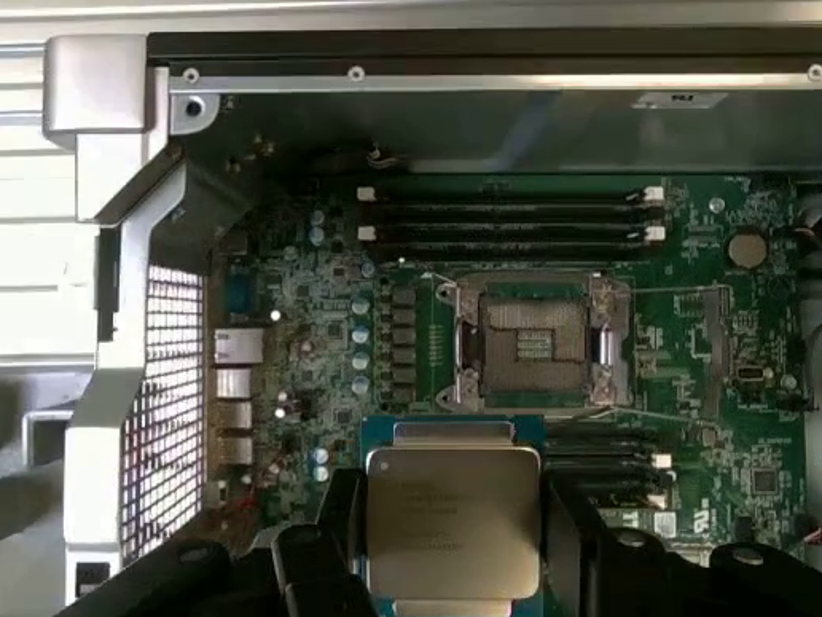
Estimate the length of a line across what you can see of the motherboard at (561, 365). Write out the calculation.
Physical size ≈ 30.7 cm
Endpoints: (214, 357), (803, 372)
Apparent size = √((803 − 214)² + (372 − 357)²) = 589 px
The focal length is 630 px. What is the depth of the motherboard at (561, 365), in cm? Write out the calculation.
Depth = focal length × physical size ÷ apparent size = 630 × 30.7 ÷ 589 = 32.8 cm
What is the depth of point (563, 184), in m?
0.337
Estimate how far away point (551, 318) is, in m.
0.330
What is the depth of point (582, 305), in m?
0.330
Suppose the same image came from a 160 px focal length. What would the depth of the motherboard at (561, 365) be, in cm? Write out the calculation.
Depth = focal length × physical size ÷ apparent size = 160 × 30.7 ÷ 589 = 8.3 cm
